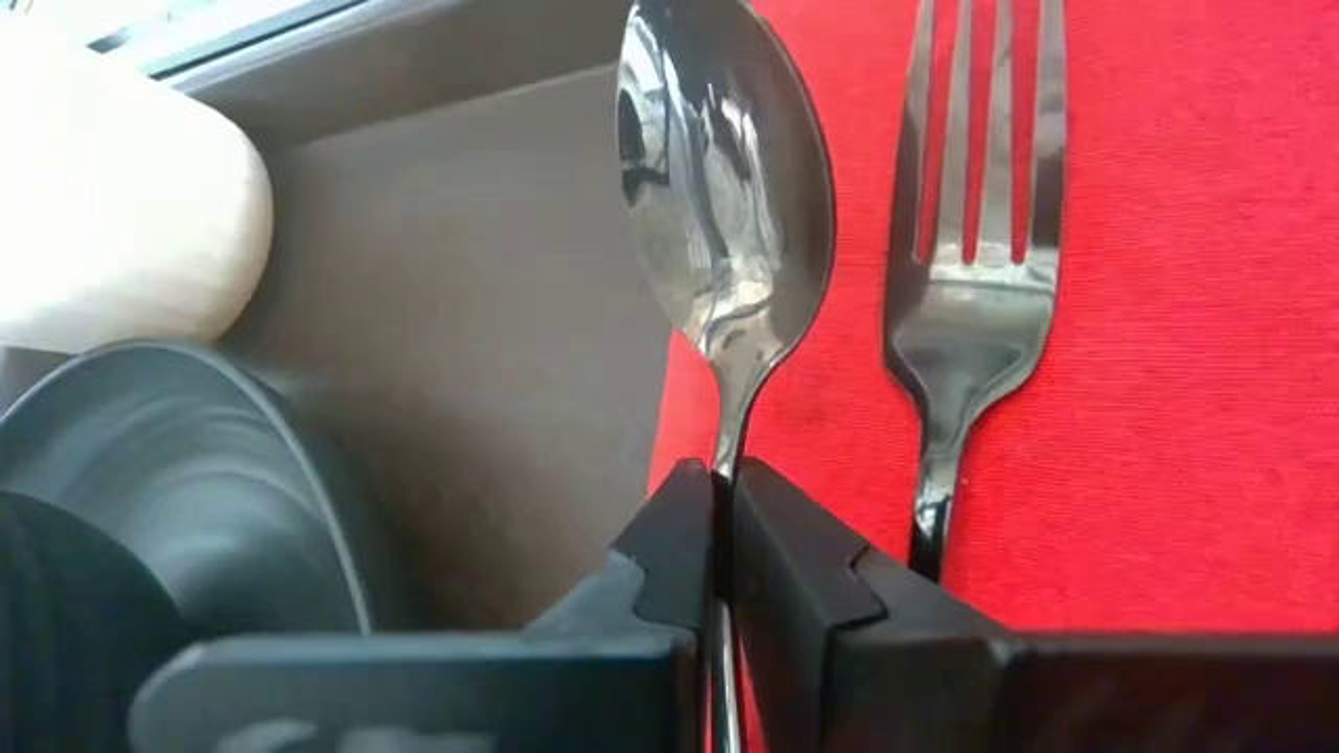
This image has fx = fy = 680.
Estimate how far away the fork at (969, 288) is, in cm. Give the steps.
Physical size ≈ 2.4 cm
Edges: (887, 282), (1056, 295)
Size in the image = √((1056 - 887)² + (295 - 282)²) = 169 px
Depth = focal length · physical size / size in the image = 680 · 2.4 / 169 = 9.7 cm
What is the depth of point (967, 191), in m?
0.10
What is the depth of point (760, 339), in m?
0.10
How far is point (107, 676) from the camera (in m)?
0.13
